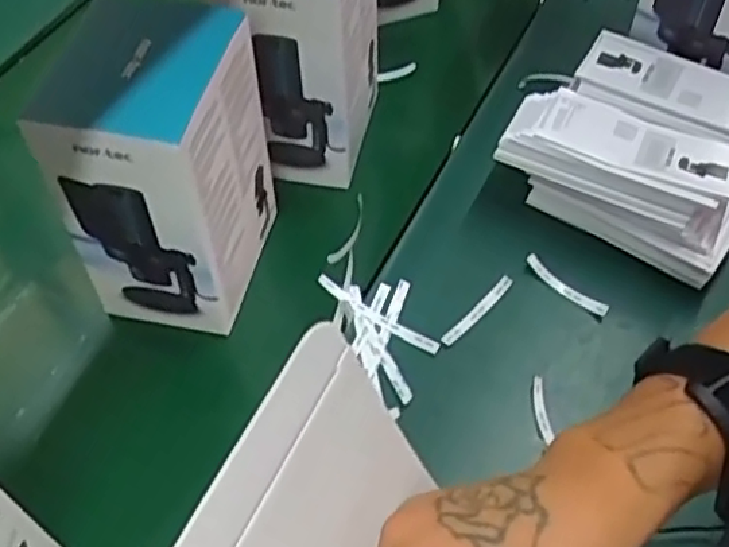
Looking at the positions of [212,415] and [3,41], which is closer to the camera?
[212,415]

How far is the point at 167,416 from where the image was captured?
0.743 meters

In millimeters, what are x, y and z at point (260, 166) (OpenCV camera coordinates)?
(-93, -96, 732)

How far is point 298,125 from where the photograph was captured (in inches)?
30.30

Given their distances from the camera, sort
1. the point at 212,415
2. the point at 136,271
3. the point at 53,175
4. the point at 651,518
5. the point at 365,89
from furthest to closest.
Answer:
the point at 365,89
the point at 212,415
the point at 136,271
the point at 53,175
the point at 651,518

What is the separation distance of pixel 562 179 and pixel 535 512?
1.568ft

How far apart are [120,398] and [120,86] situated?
0.291 m

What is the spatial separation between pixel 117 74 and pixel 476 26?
68.3 cm

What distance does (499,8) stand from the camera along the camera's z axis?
3.684ft

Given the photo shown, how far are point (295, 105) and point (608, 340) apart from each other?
355mm

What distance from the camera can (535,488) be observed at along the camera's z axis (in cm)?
31.4

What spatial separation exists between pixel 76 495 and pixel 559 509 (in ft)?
1.786

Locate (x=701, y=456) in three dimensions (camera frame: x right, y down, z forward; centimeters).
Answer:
(13.3, 7.2, 31.3)

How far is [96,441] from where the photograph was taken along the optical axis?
2.402 ft

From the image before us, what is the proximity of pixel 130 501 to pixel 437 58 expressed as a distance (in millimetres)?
724

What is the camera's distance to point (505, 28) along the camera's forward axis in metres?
1.151

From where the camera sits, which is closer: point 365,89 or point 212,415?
point 212,415

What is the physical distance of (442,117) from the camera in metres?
1.180

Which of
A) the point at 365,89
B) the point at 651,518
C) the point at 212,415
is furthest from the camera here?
the point at 365,89

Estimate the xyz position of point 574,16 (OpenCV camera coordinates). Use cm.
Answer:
(27.9, -34.0, 106.5)

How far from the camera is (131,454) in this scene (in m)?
0.739

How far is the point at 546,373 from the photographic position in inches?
27.56
